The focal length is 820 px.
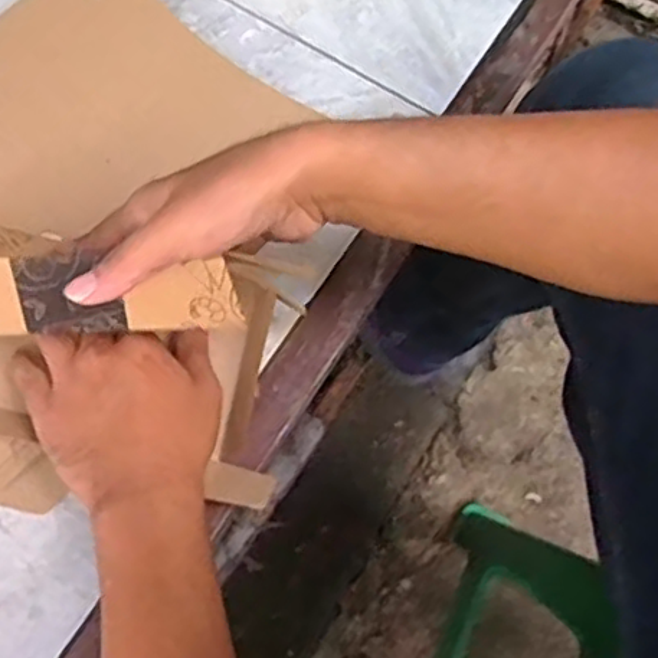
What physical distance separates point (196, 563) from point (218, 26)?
15.75 inches

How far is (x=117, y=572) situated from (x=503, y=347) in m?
0.866

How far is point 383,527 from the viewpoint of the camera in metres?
1.135

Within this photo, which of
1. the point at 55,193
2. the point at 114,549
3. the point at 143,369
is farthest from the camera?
the point at 55,193

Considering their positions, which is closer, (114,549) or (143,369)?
(114,549)

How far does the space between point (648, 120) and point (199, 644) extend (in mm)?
318

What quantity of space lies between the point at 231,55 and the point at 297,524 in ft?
2.230

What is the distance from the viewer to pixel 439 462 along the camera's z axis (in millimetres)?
1165

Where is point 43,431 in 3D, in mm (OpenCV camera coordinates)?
(-161, 56, 458)

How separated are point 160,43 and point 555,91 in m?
0.285

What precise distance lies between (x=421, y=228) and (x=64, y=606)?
0.974 ft

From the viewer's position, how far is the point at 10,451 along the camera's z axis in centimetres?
49.3

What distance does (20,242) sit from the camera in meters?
0.496

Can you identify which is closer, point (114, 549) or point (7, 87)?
point (114, 549)

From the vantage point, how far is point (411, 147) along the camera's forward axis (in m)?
0.388

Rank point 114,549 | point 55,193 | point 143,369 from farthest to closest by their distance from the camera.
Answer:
1. point 55,193
2. point 143,369
3. point 114,549

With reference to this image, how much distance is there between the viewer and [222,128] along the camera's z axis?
579 millimetres

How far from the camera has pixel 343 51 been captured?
0.611m

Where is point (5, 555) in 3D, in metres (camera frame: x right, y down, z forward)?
(-0.192, 0.130, 0.490)

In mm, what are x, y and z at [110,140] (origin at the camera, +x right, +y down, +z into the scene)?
(-162, -139, 574)

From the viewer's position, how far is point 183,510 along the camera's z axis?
1.402ft

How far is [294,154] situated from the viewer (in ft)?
1.257

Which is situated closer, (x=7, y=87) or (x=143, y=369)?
(x=143, y=369)
